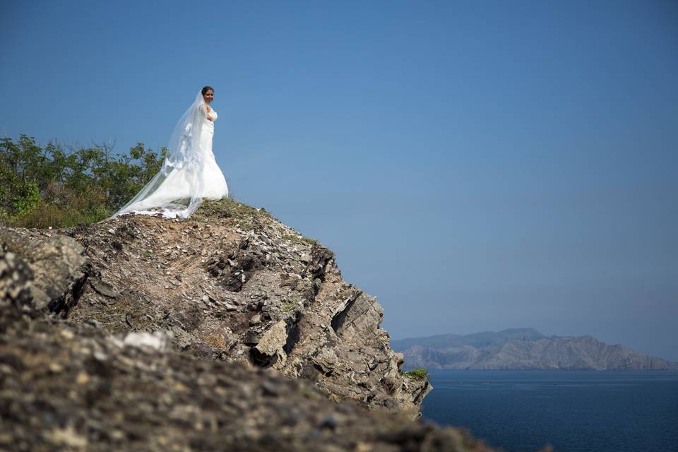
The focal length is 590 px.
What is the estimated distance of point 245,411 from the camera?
6777mm

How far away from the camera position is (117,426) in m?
6.07

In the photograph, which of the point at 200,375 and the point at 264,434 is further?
the point at 200,375

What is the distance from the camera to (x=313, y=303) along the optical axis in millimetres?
22891

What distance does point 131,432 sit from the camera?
19.8 feet

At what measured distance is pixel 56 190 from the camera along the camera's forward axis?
31547 millimetres

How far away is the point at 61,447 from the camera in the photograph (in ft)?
18.4

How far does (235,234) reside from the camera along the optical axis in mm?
23469

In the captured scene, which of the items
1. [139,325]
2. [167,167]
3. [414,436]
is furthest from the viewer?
[167,167]

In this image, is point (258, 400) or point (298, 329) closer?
point (258, 400)

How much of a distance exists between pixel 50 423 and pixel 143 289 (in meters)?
14.0

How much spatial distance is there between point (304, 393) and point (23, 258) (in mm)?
7564

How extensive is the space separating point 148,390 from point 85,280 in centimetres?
1052

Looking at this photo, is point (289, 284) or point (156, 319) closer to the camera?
point (156, 319)

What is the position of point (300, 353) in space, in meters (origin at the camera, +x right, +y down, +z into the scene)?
(-1.35, 4.47, 20.73)

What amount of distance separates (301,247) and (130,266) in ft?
23.3

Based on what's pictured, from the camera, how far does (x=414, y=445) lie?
5988 millimetres

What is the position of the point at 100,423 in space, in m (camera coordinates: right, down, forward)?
(-2.43, 2.01, 6.04)

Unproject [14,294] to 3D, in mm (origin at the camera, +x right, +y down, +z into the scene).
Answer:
(-5338, 1133, 9734)

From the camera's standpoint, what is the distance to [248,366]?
18344 mm

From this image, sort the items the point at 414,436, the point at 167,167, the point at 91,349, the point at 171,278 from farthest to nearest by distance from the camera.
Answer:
the point at 167,167 → the point at 171,278 → the point at 91,349 → the point at 414,436

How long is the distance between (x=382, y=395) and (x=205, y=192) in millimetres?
11012

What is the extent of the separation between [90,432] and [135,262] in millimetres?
15684
